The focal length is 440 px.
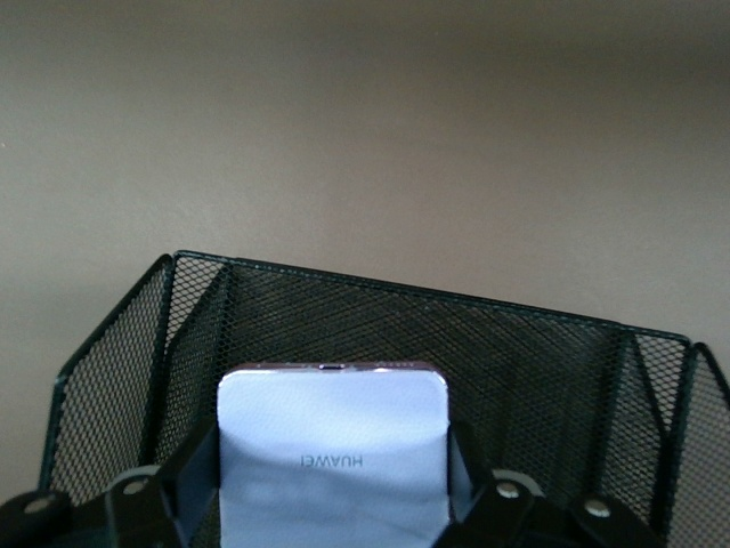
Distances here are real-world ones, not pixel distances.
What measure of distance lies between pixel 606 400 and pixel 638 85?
0.19 m

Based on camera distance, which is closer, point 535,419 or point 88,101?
point 535,419

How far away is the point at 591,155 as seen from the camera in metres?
0.26

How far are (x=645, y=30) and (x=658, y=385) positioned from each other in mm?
210

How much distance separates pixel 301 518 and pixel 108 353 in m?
0.10

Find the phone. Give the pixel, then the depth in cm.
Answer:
(330, 441), 13.8 cm

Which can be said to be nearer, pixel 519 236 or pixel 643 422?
pixel 643 422

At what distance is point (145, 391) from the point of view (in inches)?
7.89

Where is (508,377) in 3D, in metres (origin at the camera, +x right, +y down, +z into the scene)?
(0.083, 0.060, 0.262)

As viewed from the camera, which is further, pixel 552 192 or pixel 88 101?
pixel 88 101

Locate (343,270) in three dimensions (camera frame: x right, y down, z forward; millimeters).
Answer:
(-15, -4, 273)

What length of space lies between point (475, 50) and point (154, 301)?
233 millimetres

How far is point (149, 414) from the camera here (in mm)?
209

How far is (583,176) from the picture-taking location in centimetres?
26.4

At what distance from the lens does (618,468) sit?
0.786 feet

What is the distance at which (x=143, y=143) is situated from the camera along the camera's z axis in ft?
0.93

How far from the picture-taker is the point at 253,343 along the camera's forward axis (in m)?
0.27

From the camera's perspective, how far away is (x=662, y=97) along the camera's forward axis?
26.2 centimetres
